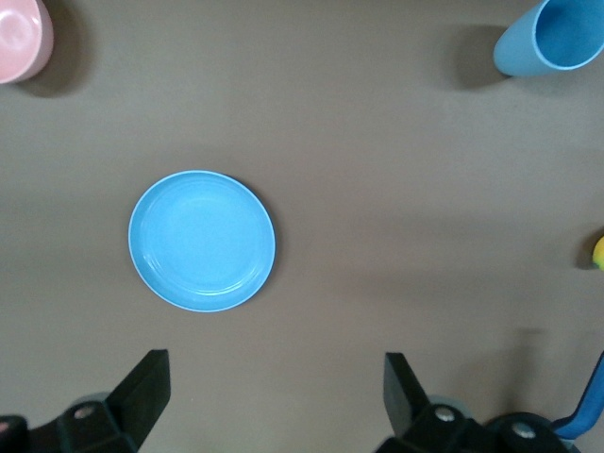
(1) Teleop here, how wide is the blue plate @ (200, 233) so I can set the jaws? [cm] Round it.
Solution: I'd put it at 20 cm.
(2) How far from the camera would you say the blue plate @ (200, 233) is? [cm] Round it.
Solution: 51 cm, roughly.
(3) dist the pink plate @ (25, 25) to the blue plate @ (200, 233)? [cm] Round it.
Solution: Around 33 cm, point to point.
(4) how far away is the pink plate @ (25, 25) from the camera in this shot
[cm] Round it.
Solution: Maybe 44 cm.
